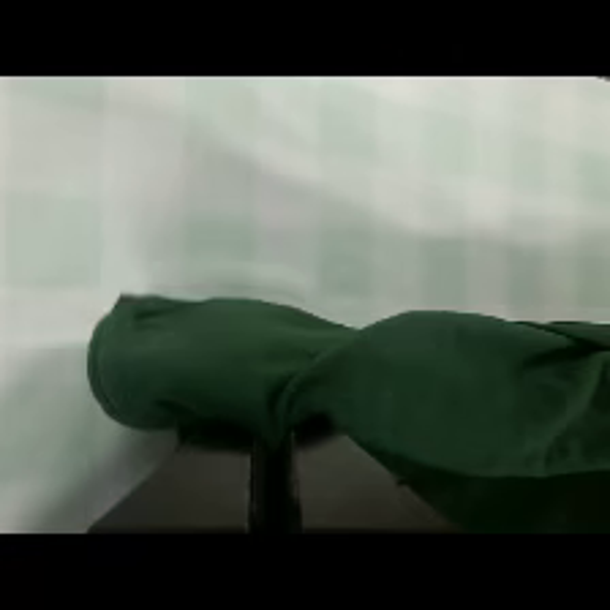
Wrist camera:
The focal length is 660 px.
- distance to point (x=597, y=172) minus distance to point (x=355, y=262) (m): 0.115
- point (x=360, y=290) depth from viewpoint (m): 0.365
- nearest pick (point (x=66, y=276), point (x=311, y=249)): point (x=66, y=276)
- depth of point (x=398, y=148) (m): 0.384
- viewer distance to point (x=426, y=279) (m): 0.391
